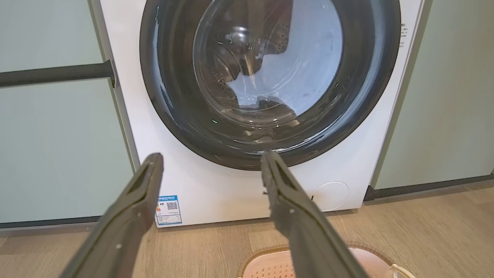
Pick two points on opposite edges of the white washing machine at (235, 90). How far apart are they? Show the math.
Actual size ≈ 59.6 cm
Opposite edges: (122, 90), (398, 90)
Size in pixels = 398 - 122 = 276 px
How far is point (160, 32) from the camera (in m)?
0.425
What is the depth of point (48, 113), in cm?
51.6
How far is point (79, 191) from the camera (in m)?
0.626
